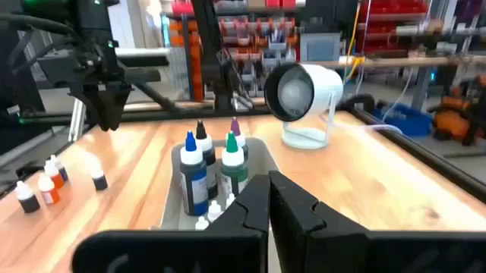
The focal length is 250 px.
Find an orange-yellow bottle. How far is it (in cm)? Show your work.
Position in the image: (51, 171)
Endpoints: (45, 162), (62, 186)
Size in pixels = √((62 - 45)² + (186 - 162)²) = 29 px
Physical size ≈ 4.7 cm
Depth = focal length × physical size / size in pixels = 250 × 4.7 / 29 = 40.5 cm
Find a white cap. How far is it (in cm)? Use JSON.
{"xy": [24, 192], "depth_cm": 34.7}
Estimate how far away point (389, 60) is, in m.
2.274
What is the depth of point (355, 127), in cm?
58.3
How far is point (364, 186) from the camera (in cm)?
39.3
